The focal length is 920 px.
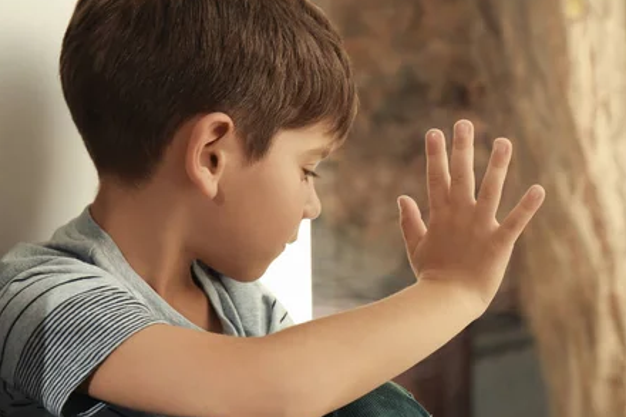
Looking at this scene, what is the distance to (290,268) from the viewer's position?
1.24 m

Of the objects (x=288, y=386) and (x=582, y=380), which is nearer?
(x=288, y=386)

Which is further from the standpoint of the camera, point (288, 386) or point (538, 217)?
point (538, 217)

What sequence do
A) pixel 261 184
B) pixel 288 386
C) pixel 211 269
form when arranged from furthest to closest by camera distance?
pixel 211 269 → pixel 261 184 → pixel 288 386

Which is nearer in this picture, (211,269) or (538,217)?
(211,269)

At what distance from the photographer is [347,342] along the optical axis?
2.27ft

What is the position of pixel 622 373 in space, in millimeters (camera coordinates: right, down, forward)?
(628, 335, 1877)

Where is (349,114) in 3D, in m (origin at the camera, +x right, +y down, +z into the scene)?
(0.03, -0.09, 0.85)

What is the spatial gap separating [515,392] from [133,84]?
4.37ft

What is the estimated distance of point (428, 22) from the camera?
1.84m

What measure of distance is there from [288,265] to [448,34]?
32.0 inches

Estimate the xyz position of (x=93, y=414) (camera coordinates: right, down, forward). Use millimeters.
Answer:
(-167, 156, 695)

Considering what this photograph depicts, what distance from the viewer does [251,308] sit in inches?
37.4

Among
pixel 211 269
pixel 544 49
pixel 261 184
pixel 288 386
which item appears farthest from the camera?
pixel 544 49

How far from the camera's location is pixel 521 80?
188 cm

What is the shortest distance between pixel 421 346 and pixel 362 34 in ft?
3.97

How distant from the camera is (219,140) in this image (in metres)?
0.78

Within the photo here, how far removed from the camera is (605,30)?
1817 millimetres

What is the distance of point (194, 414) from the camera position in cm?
65

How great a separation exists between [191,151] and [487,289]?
28cm

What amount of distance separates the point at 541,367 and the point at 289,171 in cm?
124

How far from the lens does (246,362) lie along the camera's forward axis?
26.1 inches

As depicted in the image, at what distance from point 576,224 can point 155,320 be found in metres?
1.35
